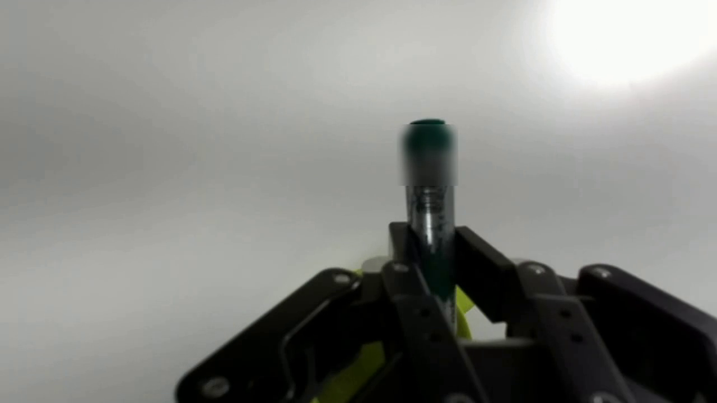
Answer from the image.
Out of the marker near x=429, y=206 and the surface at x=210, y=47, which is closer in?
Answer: marker near x=429, y=206
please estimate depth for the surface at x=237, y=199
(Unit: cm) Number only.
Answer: 28.0
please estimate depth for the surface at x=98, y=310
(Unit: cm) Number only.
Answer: 23.9
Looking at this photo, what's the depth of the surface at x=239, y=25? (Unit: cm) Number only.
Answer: 31.6
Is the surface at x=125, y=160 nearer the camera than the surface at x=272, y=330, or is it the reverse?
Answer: surface at x=272, y=330
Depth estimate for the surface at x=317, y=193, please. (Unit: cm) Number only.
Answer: 30.0
